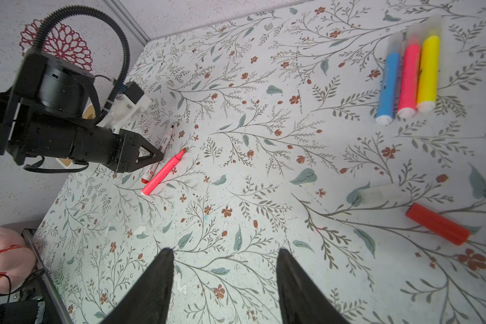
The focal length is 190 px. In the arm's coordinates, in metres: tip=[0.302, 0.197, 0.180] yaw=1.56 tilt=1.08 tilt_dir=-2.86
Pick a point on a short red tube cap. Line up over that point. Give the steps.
Short red tube cap: pixel (438, 223)
Where the gripper would land: (290, 264)
Error right in the image ≈ 0.140 m
Error up in the image ≈ 0.028 m
Image right, in the arm's axes = (cos(yaw), sin(yaw)) = (cos(1.56), sin(1.56)) = (0.011, 1.000)
Image up, in the arm's axes = (-sin(yaw), cos(yaw)) = (-1.000, 0.011)
Move = error right × image right + error up × image up = 0.140 × (0.011, 1.000) + 0.028 × (-1.000, 0.011) = (-0.026, 0.140) m
Goal = tip + move = (0.302, 0.197) + (-0.026, 0.140) = (0.276, 0.337) m
Distance to move = √((-0.026)² + 0.140²) = 0.142 m
Lined up to begin with (within 0.02 m)? 0.142 ≥ 0.02, so no
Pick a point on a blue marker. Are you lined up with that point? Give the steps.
Blue marker: pixel (388, 85)
Where the gripper would land: (290, 264)
Error right in the image ≈ 0.158 m
Error up in the image ≈ 0.180 m
Image right, in the arm's axes = (cos(yaw), sin(yaw)) = (cos(1.56), sin(1.56)) = (0.011, 1.000)
Image up, in the arm's axes = (-sin(yaw), cos(yaw)) = (-1.000, 0.011)
Move = error right × image right + error up × image up = 0.158 × (0.011, 1.000) + 0.180 × (-1.000, 0.011) = (-0.178, 0.160) m
Goal = tip + move = (0.302, 0.197) + (-0.178, 0.160) = (0.124, 0.357) m
Distance to move = √((-0.178)² + 0.160²) = 0.239 m
Lined up (within 0.02 m)? 0.239 ≥ 0.02, so no
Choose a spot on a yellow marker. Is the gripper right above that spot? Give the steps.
Yellow marker: pixel (427, 72)
Where the gripper would land: (290, 264)
Error right in the image ≈ 0.196 m
Error up in the image ≈ 0.182 m
Image right, in the arm's axes = (cos(yaw), sin(yaw)) = (cos(1.56), sin(1.56)) = (0.011, 1.000)
Image up, in the arm's axes = (-sin(yaw), cos(yaw)) = (-1.000, 0.011)
Move = error right × image right + error up × image up = 0.196 × (0.011, 1.000) + 0.182 × (-1.000, 0.011) = (-0.180, 0.198) m
Goal = tip + move = (0.302, 0.197) + (-0.180, 0.198) = (0.122, 0.395) m
Distance to move = √((-0.180)² + 0.198²) = 0.268 m
Lined up (within 0.02 m)? 0.268 ≥ 0.02, so no
